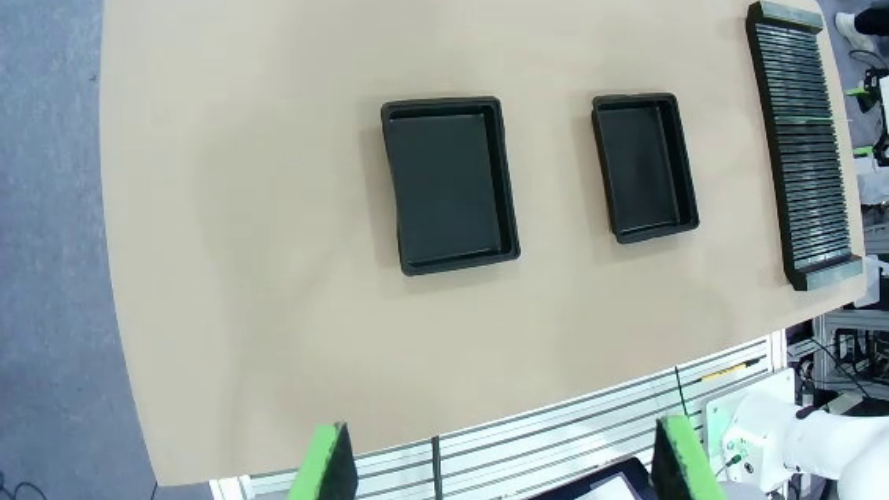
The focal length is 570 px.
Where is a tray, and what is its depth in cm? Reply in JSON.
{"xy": [446, 148], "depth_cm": 64.1}
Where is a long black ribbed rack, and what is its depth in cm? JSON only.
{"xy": [820, 258], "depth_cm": 86.5}
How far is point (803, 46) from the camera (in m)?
0.864
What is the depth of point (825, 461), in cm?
77.1
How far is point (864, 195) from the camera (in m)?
2.181
